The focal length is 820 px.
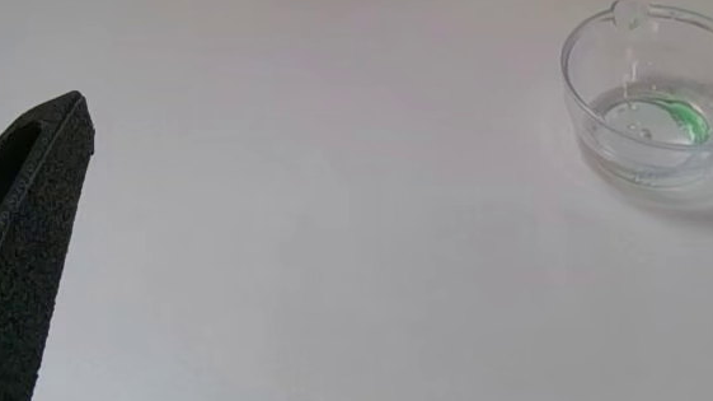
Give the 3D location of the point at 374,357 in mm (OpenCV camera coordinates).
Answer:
(7, 59, 315)

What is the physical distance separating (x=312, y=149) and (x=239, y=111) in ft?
0.146

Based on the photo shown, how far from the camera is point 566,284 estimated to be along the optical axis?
1.089ft

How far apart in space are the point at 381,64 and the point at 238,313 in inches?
6.09

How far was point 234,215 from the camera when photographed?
1.174 ft

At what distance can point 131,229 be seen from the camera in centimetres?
35.6

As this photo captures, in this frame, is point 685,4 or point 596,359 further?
point 685,4

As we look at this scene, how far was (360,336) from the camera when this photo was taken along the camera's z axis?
12.64 inches

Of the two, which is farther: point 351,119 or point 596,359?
point 351,119

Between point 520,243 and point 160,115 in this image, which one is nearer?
point 520,243

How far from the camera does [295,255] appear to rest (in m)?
0.344

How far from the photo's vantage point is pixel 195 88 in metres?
0.408

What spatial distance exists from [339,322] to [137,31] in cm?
21.1

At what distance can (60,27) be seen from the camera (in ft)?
1.446

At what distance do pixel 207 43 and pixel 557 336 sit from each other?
0.233m

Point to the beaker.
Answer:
(665, 97)

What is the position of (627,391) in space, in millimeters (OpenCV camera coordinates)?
(98, 69, 304)

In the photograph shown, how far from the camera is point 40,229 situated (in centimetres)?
10.3
